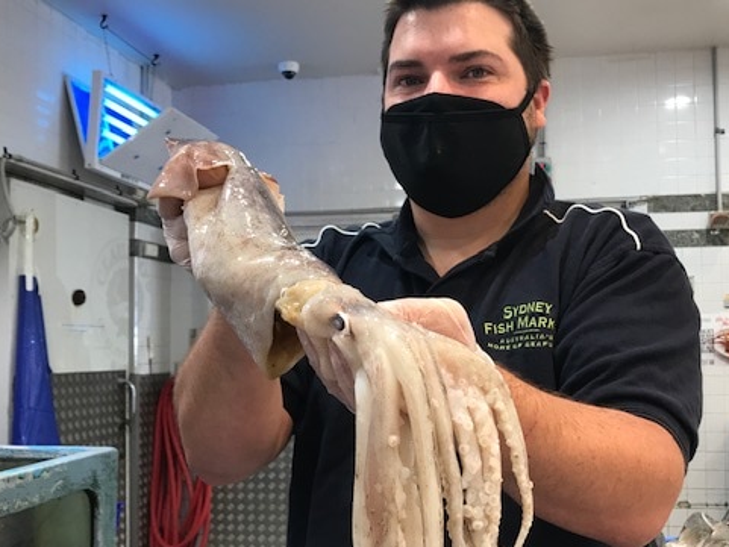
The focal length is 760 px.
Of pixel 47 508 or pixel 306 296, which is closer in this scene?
pixel 306 296

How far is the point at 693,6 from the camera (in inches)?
172

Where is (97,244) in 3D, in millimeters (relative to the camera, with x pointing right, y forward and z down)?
(-1581, 4591, -171)

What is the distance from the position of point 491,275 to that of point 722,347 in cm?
416

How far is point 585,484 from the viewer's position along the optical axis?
0.91m

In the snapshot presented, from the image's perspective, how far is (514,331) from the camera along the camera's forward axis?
49.7 inches

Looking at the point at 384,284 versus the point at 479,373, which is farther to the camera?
the point at 384,284

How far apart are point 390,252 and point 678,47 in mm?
4390

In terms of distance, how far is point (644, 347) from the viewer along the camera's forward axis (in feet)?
3.60

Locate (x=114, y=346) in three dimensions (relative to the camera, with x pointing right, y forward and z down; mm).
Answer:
(-1536, 4753, 448)

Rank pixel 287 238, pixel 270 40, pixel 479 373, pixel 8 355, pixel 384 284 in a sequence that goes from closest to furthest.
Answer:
pixel 479 373, pixel 287 238, pixel 384 284, pixel 8 355, pixel 270 40

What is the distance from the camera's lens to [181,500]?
5093mm

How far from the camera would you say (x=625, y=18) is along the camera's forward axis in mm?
4545

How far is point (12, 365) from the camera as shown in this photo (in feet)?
12.5

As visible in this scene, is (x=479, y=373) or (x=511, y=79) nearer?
(x=479, y=373)

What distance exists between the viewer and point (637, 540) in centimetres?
100

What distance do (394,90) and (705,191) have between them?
13.8ft

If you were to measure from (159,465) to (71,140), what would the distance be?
2.14 meters

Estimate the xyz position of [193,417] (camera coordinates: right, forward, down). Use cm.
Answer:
(-27, 121, 23)

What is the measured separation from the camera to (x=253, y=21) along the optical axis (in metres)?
4.61

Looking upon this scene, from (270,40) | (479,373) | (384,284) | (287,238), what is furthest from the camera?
(270,40)

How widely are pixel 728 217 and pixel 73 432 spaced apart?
4.23 meters

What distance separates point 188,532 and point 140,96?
279cm
